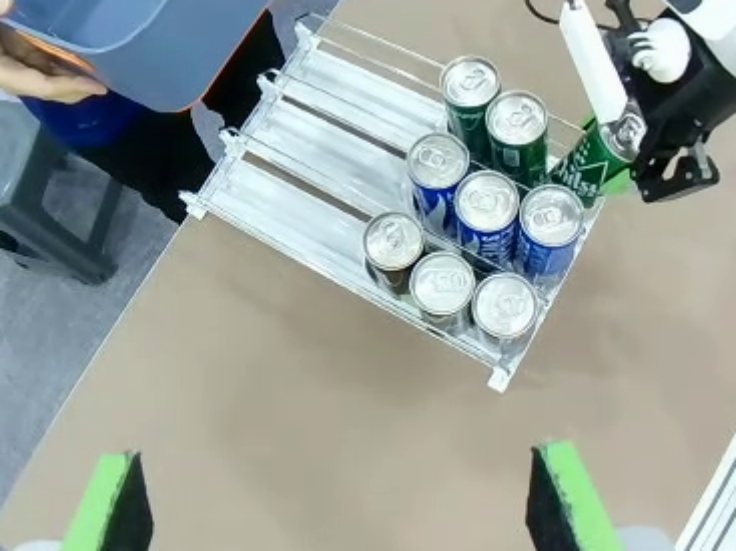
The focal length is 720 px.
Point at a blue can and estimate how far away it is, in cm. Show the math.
Pixel: (486, 195)
Edge pixels: (458, 221), (516, 221)
Apparent size = 516 - 458 = 58 px
Real size ≈ 4.6 cm
Distance = focal length × real size / apparent size = 720 × 4.6 / 58 = 57.1 cm
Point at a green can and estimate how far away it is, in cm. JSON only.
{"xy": [468, 81], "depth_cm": 58.2}
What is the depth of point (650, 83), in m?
0.437
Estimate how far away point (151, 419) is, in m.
0.708
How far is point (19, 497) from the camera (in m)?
0.711
